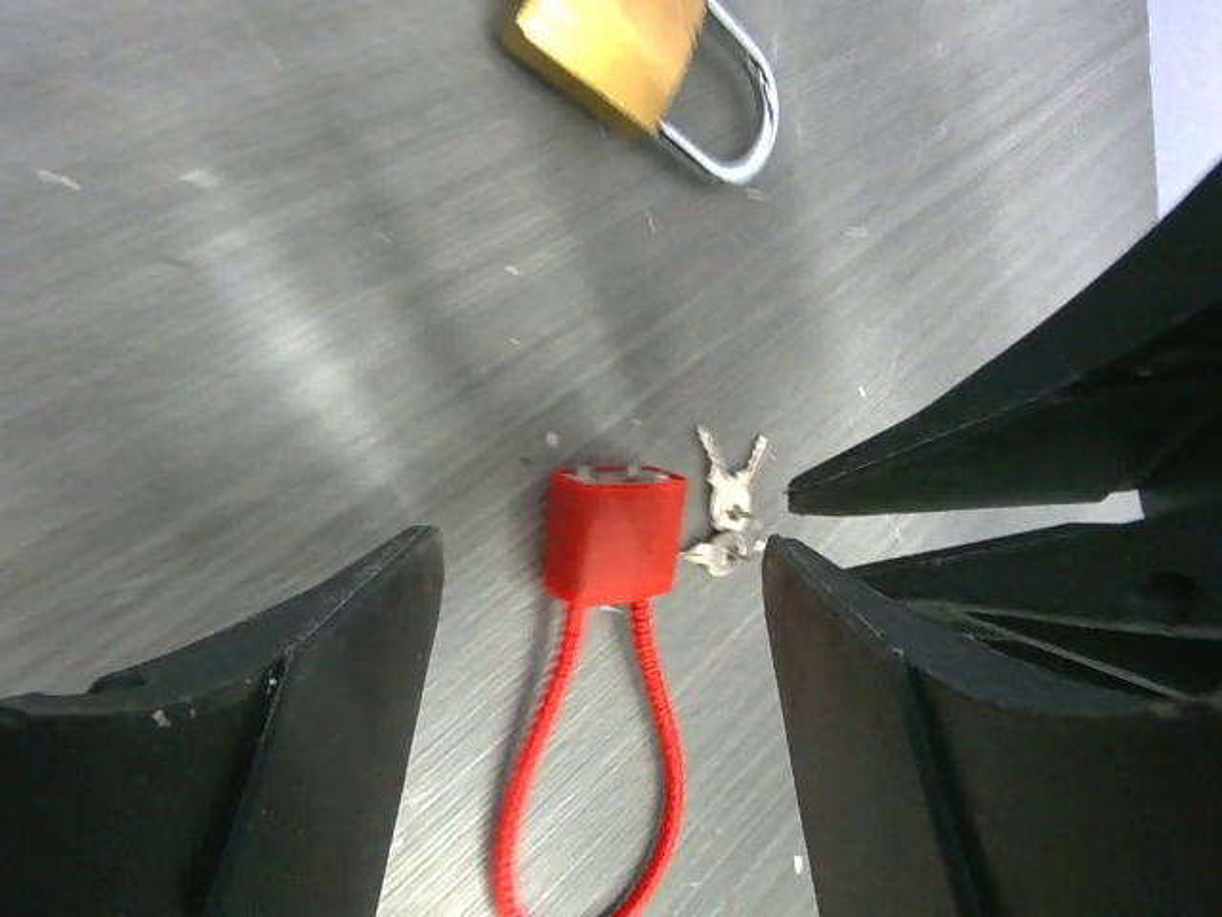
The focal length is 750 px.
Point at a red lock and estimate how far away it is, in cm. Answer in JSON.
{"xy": [613, 516], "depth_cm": 17.6}
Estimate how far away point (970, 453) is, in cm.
14.7
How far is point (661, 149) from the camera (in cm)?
19.2
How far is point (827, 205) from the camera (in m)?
0.231
